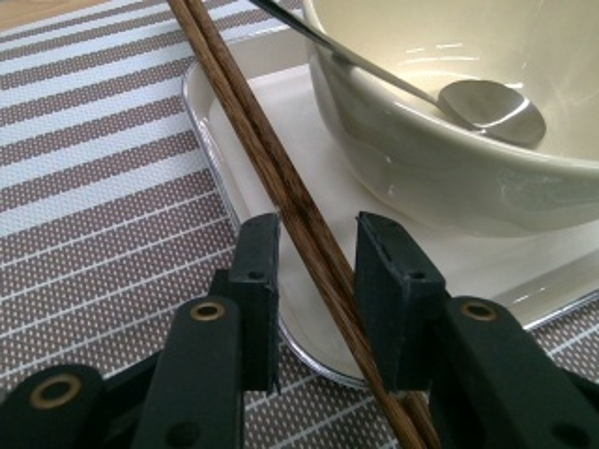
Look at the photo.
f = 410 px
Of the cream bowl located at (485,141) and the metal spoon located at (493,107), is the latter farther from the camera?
yes
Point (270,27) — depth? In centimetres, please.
Somewhere near 20.6 cm.
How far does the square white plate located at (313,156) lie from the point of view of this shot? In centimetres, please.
16.3 cm, roughly.
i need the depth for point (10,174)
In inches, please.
Roughly 5.9 in from the viewpoint.
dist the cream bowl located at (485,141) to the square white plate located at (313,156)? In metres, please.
Roughly 0.087 m.
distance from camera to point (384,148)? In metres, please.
It's 0.102 m away.
